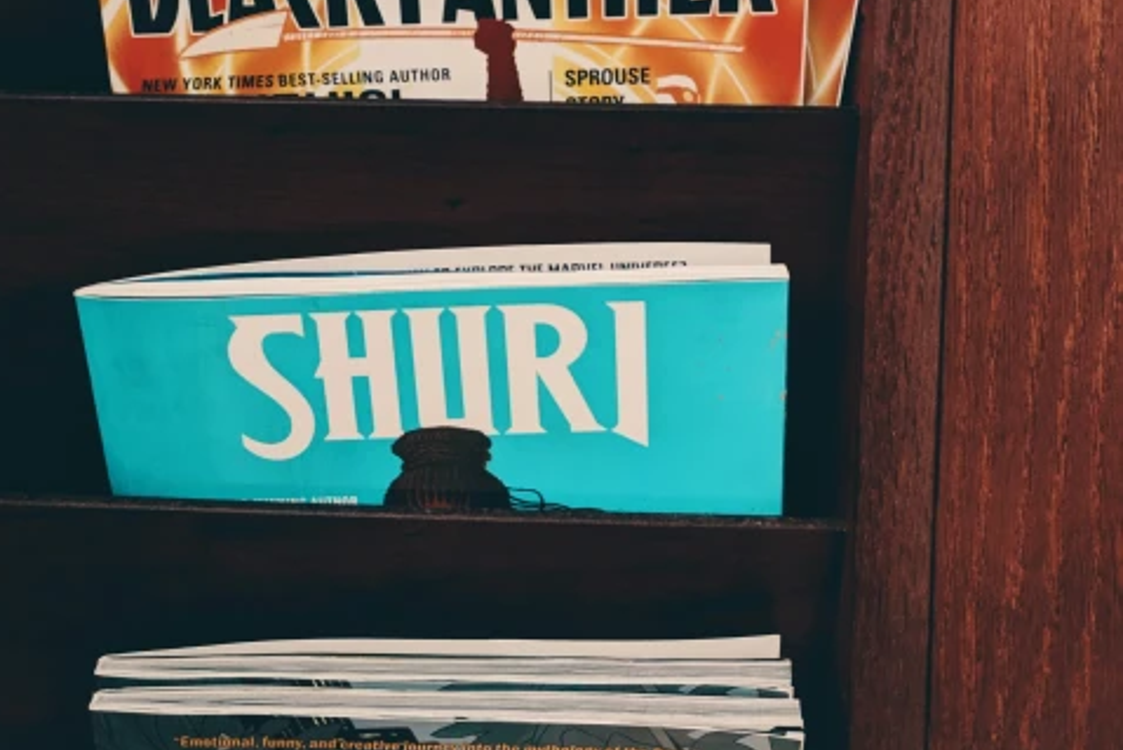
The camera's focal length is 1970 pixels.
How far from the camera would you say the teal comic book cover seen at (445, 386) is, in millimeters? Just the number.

479

